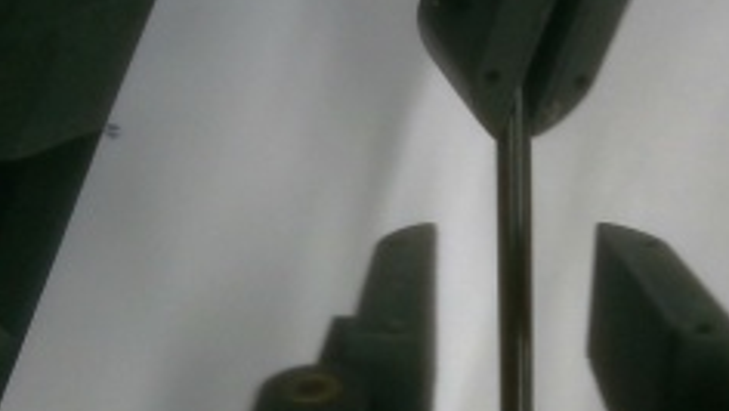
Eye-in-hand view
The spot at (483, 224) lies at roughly 16.7 centimetres from the camera.
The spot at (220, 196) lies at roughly 16.3 centimetres from the camera.
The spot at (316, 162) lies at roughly 16.5 centimetres from the camera.
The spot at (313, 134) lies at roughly 16.5 centimetres from the camera.
